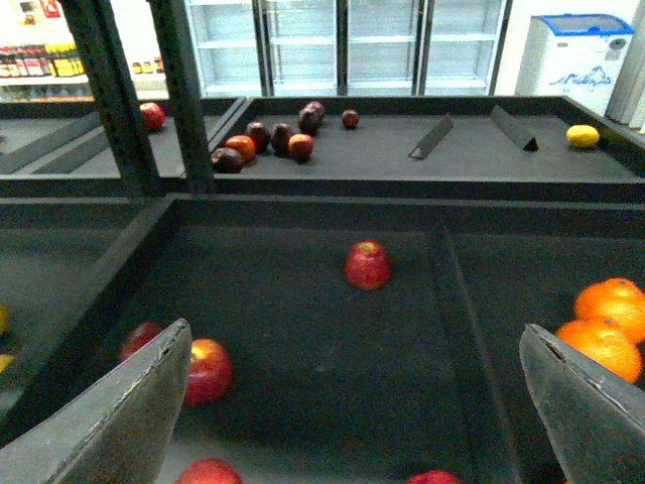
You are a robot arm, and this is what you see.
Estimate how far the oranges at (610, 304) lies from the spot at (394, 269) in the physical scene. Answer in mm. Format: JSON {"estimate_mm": 346}
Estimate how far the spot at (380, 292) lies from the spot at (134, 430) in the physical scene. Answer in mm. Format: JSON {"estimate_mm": 666}
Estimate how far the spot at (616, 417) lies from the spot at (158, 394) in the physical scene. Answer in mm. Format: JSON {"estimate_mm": 87}
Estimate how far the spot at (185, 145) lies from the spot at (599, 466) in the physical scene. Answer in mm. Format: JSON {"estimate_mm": 908}
